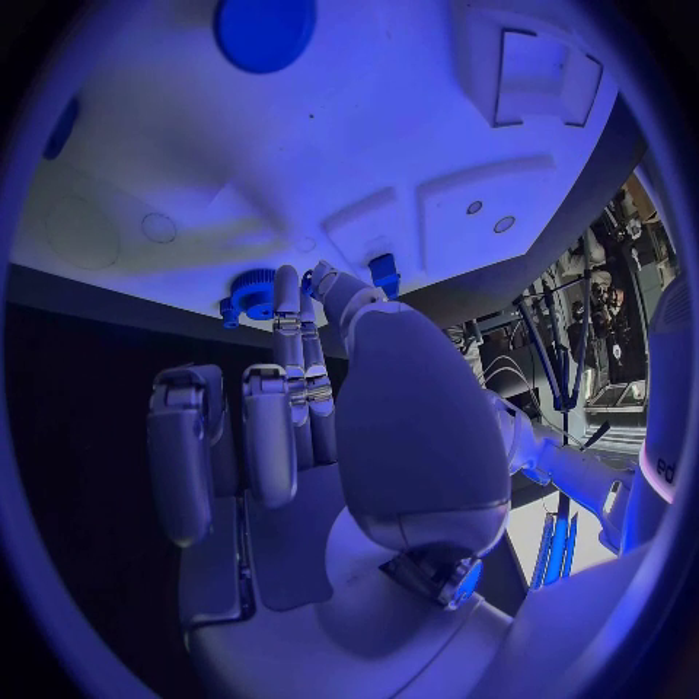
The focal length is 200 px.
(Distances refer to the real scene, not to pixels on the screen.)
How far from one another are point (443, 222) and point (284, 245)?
12.2cm

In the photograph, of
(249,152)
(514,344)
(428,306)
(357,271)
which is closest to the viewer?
(249,152)

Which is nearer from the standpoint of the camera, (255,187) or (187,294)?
(255,187)

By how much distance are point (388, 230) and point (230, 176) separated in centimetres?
10.5

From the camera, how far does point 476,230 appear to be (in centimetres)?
13.9

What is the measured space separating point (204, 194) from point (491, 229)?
22.0 cm

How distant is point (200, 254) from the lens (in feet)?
0.362

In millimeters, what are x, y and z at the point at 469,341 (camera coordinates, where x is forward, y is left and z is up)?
(1172, -857, 37)

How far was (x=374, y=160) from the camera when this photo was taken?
3.41 inches

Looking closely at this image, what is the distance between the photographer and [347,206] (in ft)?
0.371

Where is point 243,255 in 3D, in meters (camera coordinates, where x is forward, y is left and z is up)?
(0.128, 0.075, 0.055)

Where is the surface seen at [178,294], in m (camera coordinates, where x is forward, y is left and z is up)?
(0.138, 0.152, 0.039)

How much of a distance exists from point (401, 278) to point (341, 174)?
13.4cm

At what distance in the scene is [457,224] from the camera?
0.131 metres

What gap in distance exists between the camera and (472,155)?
8.1 centimetres

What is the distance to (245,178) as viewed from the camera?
0.255 ft

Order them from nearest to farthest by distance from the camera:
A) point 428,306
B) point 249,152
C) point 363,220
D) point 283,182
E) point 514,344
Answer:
point 249,152 → point 283,182 → point 363,220 → point 428,306 → point 514,344

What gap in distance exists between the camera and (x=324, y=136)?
0.230ft

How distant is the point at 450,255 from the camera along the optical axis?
177mm

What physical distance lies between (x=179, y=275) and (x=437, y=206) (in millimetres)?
199

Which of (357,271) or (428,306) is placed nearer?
(357,271)

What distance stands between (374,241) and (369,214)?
2.6 cm

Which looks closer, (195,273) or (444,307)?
(195,273)
